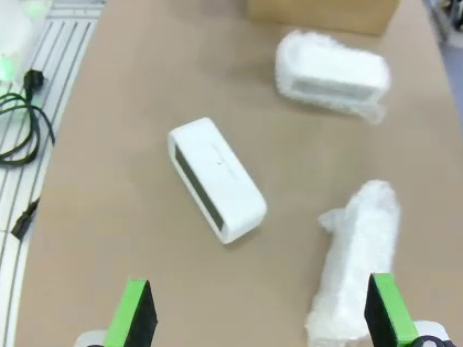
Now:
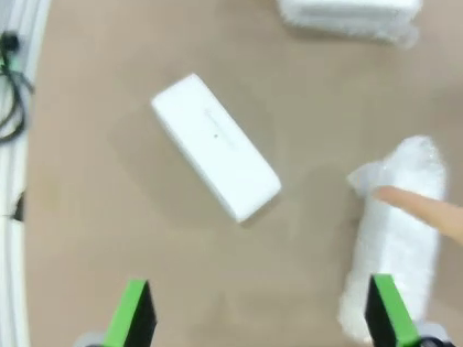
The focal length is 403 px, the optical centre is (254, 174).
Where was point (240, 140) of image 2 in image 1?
[238, 169]
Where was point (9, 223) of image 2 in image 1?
[7, 237]
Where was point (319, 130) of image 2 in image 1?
[299, 180]
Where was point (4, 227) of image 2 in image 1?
[1, 241]
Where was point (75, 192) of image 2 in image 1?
[86, 204]
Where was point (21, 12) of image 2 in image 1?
[46, 58]
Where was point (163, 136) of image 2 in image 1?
[170, 169]
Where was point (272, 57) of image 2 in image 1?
[266, 120]
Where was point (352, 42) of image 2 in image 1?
[331, 115]
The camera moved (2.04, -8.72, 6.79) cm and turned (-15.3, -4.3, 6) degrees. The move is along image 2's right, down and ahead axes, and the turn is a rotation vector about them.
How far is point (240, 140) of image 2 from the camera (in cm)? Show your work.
Same point in image 1: (238, 169)
Lens distortion: small
With the camera's turn undone = (238, 169) rotated by (15.3, 4.3, -6) degrees = (262, 59)
Parallax in y = 59 - 140 = -81 px
Pixels from centre = 59 - 174 = -115 px
Depth = (focal length · move down - pixels from centre · move ahead) / parallax = (403 · (-8.72) - (-115) · 6.79) / (-81) = (-3514.16 - (-780.85)) / (-81) = -2733.31 / (-81) = 33.7 cm
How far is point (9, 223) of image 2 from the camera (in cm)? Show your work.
Same point in image 1: (7, 237)
Lens distortion: too large to triangulate
Estimated depth ≈ 51.8 cm
